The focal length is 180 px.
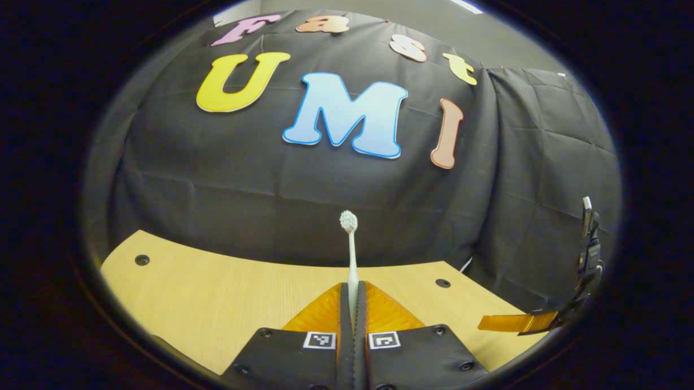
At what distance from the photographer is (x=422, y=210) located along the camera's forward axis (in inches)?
26.18

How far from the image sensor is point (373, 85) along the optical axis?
59.5 centimetres

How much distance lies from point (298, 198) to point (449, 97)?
834 millimetres

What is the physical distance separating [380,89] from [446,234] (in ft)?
2.497

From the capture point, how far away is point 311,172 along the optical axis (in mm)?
597

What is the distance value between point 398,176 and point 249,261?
1.946 ft

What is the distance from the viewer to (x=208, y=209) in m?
0.518

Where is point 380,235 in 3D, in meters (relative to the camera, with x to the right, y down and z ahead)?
(0.124, 0.171, 0.647)

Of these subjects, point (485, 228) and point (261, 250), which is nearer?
point (261, 250)

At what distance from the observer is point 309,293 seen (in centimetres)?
40.4

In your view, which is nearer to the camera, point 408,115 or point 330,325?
point 330,325

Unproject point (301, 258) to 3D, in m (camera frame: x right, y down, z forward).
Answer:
(-0.169, 0.266, 0.614)

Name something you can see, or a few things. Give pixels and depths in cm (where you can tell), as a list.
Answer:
- cloth wall [273,191]: 57.6 cm
- white plastic toothbrush [351,250]

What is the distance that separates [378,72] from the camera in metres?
0.602

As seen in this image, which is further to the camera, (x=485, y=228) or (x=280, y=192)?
(x=485, y=228)

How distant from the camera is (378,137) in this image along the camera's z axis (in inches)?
24.05

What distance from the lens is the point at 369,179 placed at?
621 millimetres

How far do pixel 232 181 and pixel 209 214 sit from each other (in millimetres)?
172
